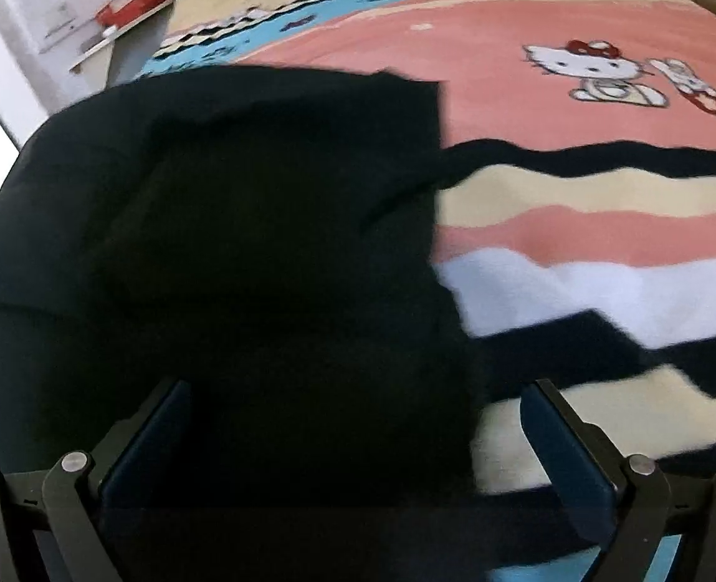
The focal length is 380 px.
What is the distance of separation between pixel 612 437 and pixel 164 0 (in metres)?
1.700

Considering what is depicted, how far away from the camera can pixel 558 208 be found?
22.5 cm

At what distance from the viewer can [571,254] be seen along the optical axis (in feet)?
0.660

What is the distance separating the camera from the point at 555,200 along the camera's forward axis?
23.0cm

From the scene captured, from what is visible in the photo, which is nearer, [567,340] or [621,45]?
[567,340]

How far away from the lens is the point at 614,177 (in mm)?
230

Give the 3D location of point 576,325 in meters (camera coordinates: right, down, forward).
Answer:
(0.112, 0.019, 0.174)

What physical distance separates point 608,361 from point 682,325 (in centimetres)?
5.7

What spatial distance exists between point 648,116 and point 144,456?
1.421 ft

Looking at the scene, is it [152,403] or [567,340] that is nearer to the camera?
[152,403]

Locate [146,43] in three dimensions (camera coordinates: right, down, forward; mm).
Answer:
(-822, -940, 1087)

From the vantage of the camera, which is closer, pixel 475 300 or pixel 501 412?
pixel 501 412

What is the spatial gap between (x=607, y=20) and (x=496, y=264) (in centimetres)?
57.9

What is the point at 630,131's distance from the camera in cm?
25.8

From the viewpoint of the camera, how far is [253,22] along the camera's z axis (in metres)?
0.837

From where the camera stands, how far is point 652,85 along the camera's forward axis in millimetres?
291

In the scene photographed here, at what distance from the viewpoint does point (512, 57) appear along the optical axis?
0.390m

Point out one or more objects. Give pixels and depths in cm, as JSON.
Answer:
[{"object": "bed blanket", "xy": [630, 194], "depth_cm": 21.8}]
